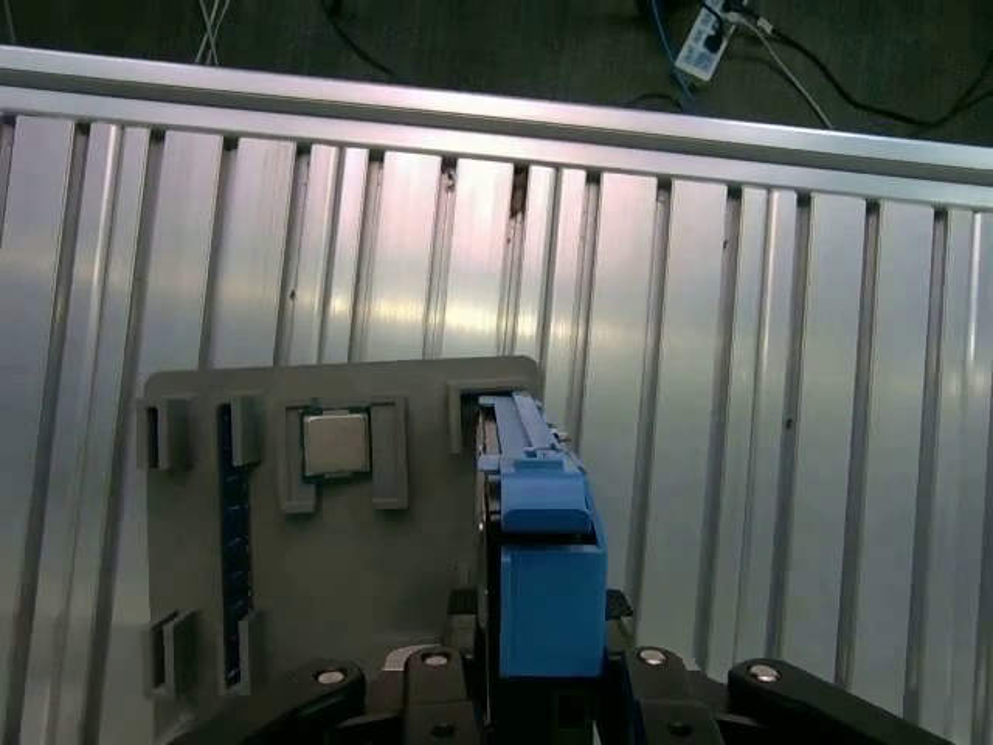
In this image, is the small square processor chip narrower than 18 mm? No
